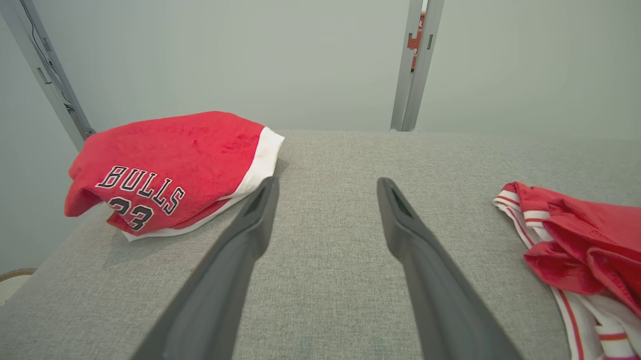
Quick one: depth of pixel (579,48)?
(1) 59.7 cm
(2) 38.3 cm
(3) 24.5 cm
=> (1)
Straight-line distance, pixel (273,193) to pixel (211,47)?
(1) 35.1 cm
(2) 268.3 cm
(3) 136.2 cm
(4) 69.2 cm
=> (4)
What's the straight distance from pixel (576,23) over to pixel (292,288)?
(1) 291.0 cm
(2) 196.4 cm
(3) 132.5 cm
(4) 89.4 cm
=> (4)
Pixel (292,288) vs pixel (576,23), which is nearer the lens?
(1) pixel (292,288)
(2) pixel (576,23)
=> (1)
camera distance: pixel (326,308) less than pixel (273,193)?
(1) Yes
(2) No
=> (2)
